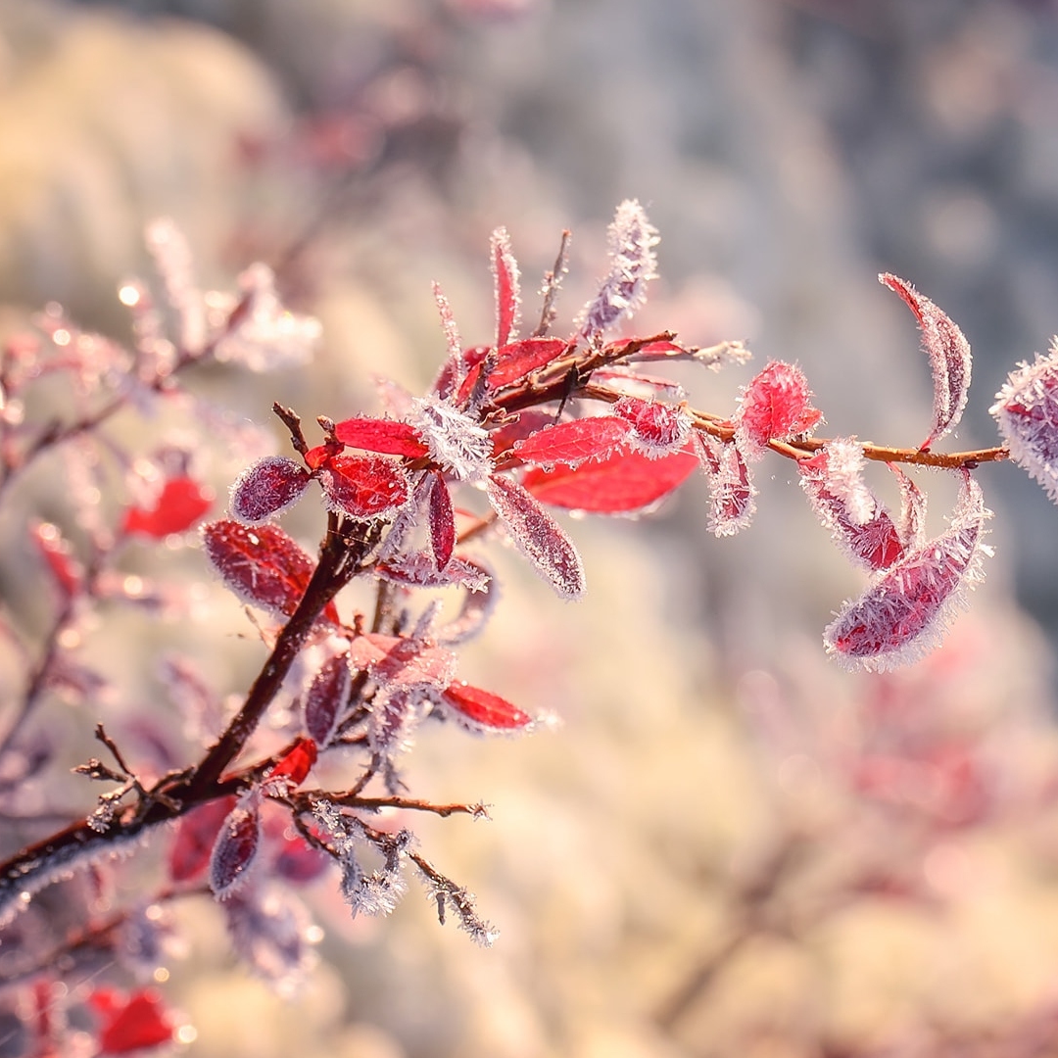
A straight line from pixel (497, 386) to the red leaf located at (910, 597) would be 44 mm long.
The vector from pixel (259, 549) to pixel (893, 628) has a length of 65 mm.
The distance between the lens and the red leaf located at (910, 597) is 152 mm.
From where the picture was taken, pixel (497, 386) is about 155 mm away.
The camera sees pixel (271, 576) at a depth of 165 mm.
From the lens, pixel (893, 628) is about 151 mm away.
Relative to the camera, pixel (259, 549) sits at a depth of 166 mm.
